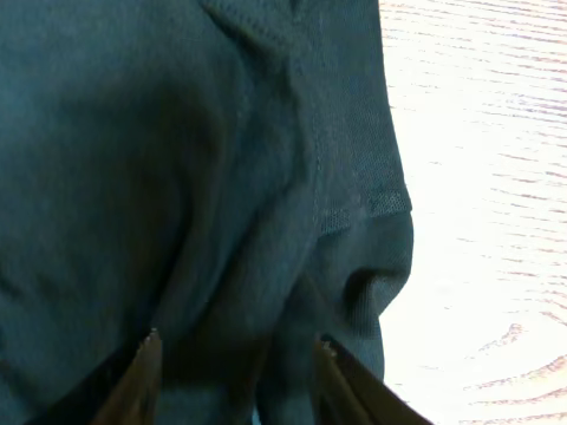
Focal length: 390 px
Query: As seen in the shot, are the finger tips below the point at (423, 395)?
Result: No.
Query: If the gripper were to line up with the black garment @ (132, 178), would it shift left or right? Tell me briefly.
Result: Left, no doubt.
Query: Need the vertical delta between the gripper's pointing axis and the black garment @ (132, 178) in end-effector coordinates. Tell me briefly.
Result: Looks like 21 mm up.
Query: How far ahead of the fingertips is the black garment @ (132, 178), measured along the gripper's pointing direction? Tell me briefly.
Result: 62 mm more.
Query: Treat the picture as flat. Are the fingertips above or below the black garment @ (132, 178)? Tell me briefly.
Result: The fingertips appear below the black garment @ (132, 178) in the picture.
